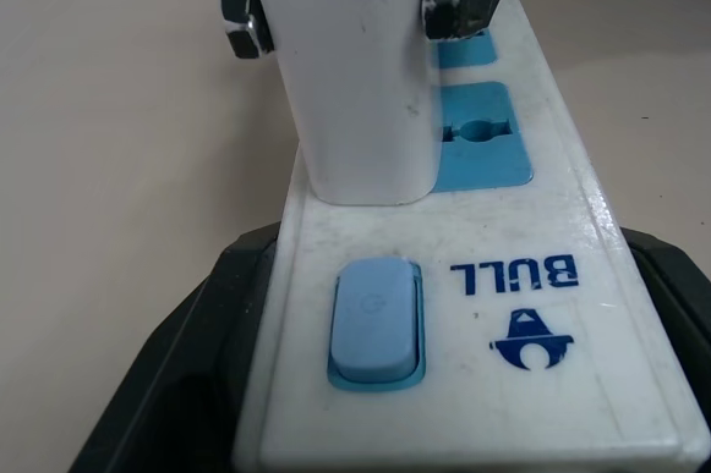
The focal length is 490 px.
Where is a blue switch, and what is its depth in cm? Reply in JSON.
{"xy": [377, 320], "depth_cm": 6.5}
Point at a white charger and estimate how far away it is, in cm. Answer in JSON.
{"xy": [350, 48], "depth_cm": 6.5}
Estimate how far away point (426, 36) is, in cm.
6.5
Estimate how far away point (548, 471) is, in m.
0.055
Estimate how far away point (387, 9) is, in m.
0.062
